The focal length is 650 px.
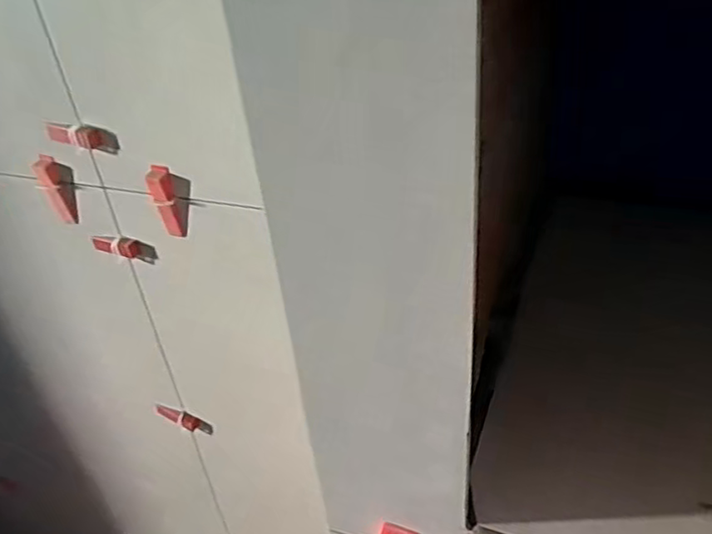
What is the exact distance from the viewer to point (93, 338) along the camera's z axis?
1.237m

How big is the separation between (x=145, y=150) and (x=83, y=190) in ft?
0.345

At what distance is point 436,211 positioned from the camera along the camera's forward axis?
219 mm

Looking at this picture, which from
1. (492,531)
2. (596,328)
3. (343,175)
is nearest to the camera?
(343,175)

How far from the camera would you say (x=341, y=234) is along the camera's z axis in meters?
0.244

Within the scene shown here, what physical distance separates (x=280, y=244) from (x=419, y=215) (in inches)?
2.30

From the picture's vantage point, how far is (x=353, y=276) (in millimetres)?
253

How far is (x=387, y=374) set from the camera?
269 mm

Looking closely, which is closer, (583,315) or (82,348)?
(583,315)

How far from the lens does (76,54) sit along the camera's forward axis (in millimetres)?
626

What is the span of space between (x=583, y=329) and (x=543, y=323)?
27 millimetres

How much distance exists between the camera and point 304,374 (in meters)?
0.289

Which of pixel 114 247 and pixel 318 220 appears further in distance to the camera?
pixel 114 247

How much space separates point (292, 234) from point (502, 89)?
0.396 feet

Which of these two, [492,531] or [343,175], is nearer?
[343,175]

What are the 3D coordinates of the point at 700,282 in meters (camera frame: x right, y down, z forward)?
(0.224, 0.010, 0.419)

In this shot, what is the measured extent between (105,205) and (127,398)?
28.30 inches

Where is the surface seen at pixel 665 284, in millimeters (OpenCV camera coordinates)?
(200, 12, 418)

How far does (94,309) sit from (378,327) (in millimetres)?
1084

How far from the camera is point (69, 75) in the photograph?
2.157 feet

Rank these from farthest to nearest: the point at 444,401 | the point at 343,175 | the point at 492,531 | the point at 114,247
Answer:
1. the point at 114,247
2. the point at 492,531
3. the point at 444,401
4. the point at 343,175

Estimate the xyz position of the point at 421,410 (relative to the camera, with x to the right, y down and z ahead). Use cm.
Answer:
(2.8, 6.0, 27.2)

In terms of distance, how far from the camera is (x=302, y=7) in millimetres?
193
